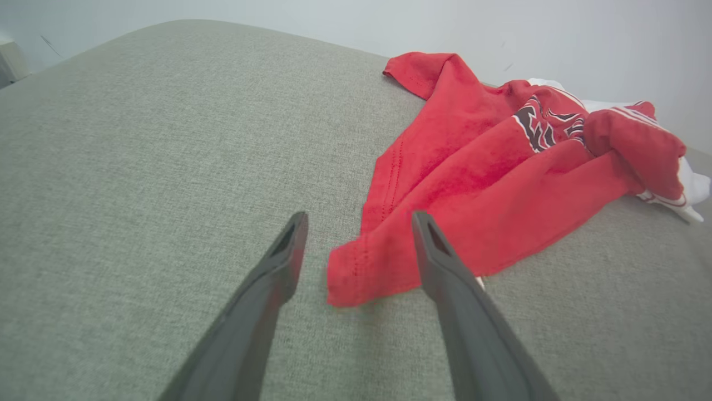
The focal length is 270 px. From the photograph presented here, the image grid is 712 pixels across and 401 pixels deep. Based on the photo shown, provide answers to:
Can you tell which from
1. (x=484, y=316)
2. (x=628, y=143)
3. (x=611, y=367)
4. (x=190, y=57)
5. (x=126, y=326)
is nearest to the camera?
(x=484, y=316)

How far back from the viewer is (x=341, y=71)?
29.4 centimetres

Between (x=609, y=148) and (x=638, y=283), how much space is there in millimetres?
125

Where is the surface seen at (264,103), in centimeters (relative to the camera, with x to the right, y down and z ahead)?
(-7.6, -8.9, 22.2)

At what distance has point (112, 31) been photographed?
0.563 meters

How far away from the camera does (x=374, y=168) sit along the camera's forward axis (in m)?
0.193

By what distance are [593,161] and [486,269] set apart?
163 millimetres

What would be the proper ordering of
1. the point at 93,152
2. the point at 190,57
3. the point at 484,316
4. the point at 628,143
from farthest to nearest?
the point at 190,57, the point at 628,143, the point at 93,152, the point at 484,316

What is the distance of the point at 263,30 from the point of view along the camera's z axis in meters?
0.376

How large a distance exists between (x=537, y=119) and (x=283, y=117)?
0.222 meters

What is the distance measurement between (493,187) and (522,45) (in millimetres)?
535

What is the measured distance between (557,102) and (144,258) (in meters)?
0.356

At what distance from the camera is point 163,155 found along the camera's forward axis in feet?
0.558

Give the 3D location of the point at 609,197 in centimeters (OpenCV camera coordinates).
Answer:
(20.7, -1.1, 21.2)

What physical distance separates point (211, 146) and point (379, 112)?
14.1 cm

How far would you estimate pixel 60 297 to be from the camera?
11.7 centimetres

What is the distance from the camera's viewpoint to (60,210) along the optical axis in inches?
5.44

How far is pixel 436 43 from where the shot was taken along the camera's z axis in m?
0.537

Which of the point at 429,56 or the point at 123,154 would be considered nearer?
the point at 123,154

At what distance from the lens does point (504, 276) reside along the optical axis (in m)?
0.159

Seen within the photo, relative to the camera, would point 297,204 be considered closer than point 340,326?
No

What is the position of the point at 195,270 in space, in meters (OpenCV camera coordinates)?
(-0.081, 0.030, 0.134)

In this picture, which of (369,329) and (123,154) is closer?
(369,329)
